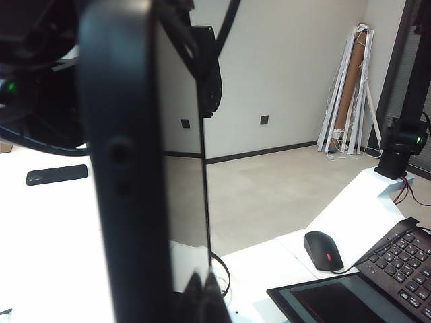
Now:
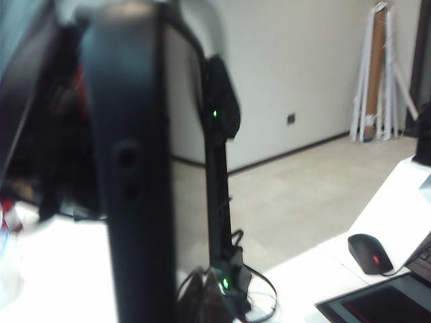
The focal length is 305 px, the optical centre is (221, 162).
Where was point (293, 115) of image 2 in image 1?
[266, 117]
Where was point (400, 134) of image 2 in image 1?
[362, 150]
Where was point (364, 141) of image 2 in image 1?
[329, 152]
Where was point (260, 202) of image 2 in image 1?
[223, 196]
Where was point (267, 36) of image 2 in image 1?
[254, 33]
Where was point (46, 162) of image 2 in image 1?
moved
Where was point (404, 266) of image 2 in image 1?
[354, 266]
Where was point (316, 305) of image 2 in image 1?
[268, 291]
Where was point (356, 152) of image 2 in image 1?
[320, 161]
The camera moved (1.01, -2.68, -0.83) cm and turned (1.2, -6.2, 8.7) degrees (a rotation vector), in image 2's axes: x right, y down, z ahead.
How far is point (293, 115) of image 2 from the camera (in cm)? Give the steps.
Same point in image 1: (266, 117)
Lens distortion: small
Corrected for the turn = (266, 117) rotated by (-1.2, 6.2, -8.7) degrees = (293, 114)
Parallax in y = 114 - 115 = -1 px, too small to triangulate
Estimated depth ~ 322.5 cm
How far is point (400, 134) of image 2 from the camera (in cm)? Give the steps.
Same point in image 1: (362, 150)
Lens distortion: small
Corrected for the turn = (362, 150) rotated by (-1.2, 6.2, -8.7) degrees = (401, 131)
Parallax in y = 131 - 134 = -3 px, too small to triangulate
Estimated depth ~ 355.2 cm
